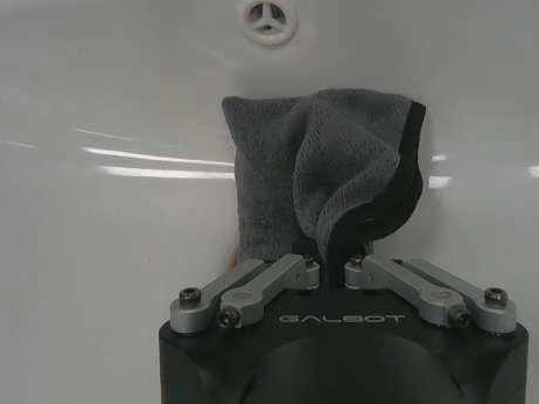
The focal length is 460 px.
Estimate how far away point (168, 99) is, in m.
0.244
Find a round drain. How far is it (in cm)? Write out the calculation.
Location: (268, 21)
Opposite edges: (239, 19), (296, 19)
Size in pixels = 296 - 239 = 57 px
Actual size ≈ 2.7 cm
Distance = focal length * actual size / size in pixels = 460 * 2.7 / 57 = 21.8 cm
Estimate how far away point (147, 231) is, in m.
0.260
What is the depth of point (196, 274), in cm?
24.8
